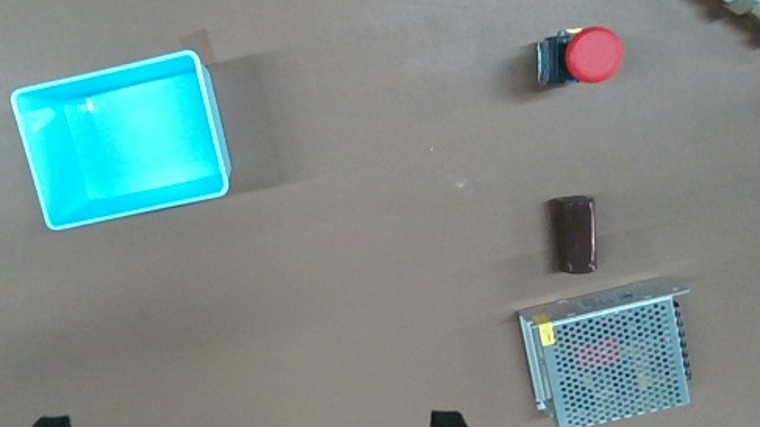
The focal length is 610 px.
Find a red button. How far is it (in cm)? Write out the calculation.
Pixel: (595, 52)
Edge pixels: (565, 54), (623, 54)
Size in pixels = 623 - 565 = 58 px
Actual size ≈ 4.0 cm
Depth = focal length · actual size / size in pixels = 610 · 4.0 / 58 = 42.1 cm
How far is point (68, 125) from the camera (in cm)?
51.4
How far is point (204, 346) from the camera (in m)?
0.547
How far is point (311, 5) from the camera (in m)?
0.491
